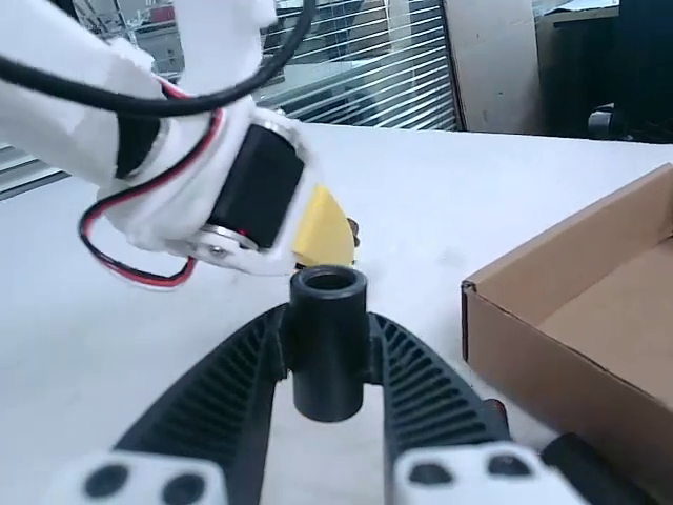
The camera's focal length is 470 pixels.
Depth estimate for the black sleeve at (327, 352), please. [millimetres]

122 millimetres

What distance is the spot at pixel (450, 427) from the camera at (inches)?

3.5 inches

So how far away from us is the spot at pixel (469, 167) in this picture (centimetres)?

40.9 centimetres

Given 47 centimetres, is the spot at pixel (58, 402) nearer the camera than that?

yes

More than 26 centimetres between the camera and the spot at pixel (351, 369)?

no

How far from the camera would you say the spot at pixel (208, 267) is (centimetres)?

31.6 centimetres

